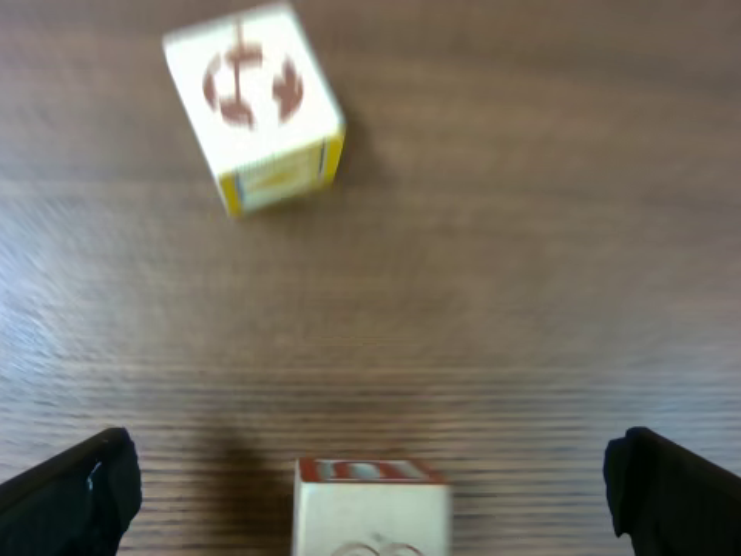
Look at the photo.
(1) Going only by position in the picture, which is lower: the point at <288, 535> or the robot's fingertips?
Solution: The point at <288, 535>.
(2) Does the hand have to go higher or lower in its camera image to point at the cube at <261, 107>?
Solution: Up.
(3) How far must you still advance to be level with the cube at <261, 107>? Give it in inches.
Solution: 1.6in.
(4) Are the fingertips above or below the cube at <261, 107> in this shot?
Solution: Below.
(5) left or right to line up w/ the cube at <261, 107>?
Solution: Left.
